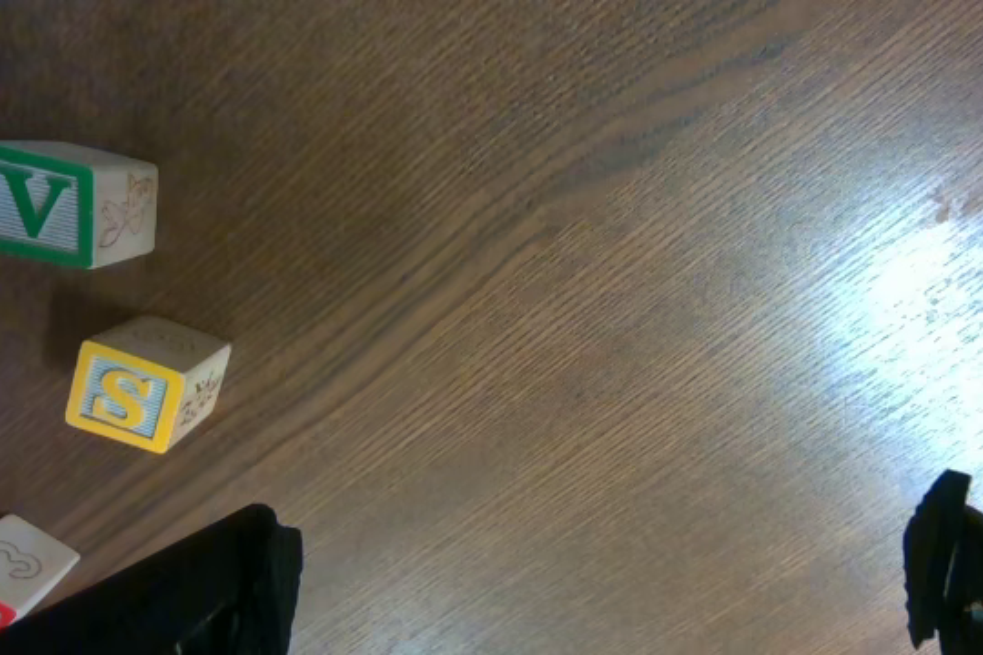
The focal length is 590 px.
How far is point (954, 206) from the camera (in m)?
0.214
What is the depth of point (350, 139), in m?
0.193
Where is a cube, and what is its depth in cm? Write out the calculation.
Position in the image: (150, 370)
Edge pixels: (126, 443), (166, 320)
Apparent size = sqrt((166 - 126)^2 + (443 - 320)^2) = 129 px
True size ≈ 4.2 cm
Distance = focal length * true size / apparent size = 590 * 4.2 / 129 = 19.2 cm
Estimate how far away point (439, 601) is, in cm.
25.0
